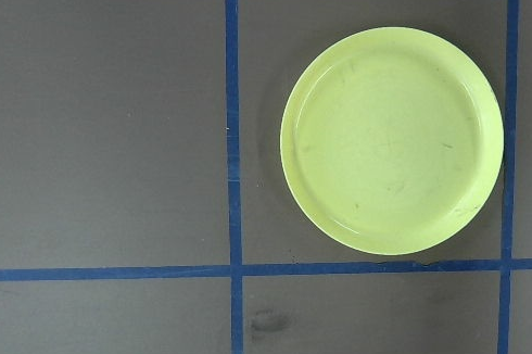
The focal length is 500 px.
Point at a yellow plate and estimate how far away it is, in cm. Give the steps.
Location: (393, 125)
Edges: (391, 27), (391, 253)
Size in the image = 253 − 27 = 226 px
True size ≈ 18.7 cm
Depth = focal length × true size / size in the image = 500 × 18.7 / 226 = 41.4 cm
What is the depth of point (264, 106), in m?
0.42
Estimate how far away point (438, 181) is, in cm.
43.5
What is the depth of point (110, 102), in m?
0.41
